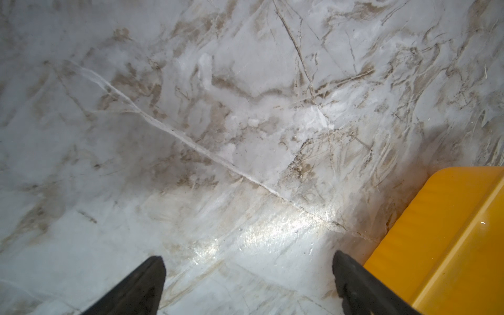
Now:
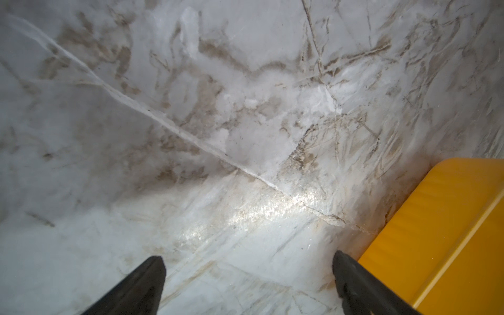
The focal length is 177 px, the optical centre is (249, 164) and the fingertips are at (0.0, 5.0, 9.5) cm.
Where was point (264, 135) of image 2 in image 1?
[266, 148]
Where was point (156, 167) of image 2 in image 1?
[176, 175]
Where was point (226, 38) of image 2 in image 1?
[233, 74]
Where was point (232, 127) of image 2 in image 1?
[238, 142]
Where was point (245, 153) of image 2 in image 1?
[249, 163]
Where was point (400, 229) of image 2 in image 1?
[400, 236]
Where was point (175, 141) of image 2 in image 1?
[192, 154]
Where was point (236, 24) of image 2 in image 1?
[241, 63]
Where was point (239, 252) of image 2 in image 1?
[245, 253]
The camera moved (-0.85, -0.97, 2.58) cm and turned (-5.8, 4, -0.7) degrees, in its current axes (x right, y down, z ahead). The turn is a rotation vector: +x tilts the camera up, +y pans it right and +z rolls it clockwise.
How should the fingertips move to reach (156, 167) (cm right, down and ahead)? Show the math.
Match in image 1: (176, 175)
Lens distortion: small
With the camera's turn undone = (176, 175) rotated by (5.8, -4, 0.7) degrees = (161, 156)
Disparity in y = 156 - 167 = -11 px
Pixels from centre = 156 - 164 = -8 px
Depth = (focal length * move down - pixels from centre * move ahead) / disparity = (177 * (-0.97) - (-8) * 2.58) / (-11) = (-171.69 - (-20.64)) / (-11) = -151.05 / (-11) = 13.7 cm
Right of the camera = (x - centre x) * depth / focal length = (156 - 249) * 13.7 / 177 = -7.2 cm
Down from the camera = (y - centre y) * depth / focal length = (167 - 164) * 13.7 / 177 = 0.2 cm
Offset = (right, down, depth) - fingertips = (-7.2, 0.2, 13.7) - (0.0, 5.0, 9.5) = (-7.2, -4.8, 4.2) cm
Would closing now pinch that exact spot? no
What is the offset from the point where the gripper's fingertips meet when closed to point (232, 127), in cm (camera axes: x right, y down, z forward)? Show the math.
Match in image 1: (238, 142)
Lens distortion: small
With the camera's turn undone = (238, 142) rotated by (5.8, -4, 0.7) degrees = (226, 123)
Disparity in x = 226 - 232 = -6 px, too small to triangulate
Depth ~ 14.3 cm
Right of the camera ~ -1.4 cm
Down from the camera ~ -2.7 cm
Offset = (right, down, depth) - fingertips = (-1.4, -2.7, 14.3) - (0.0, 5.0, 9.5) = (-1.4, -7.7, 4.8) cm
Would closing now pinch that exact spot? no
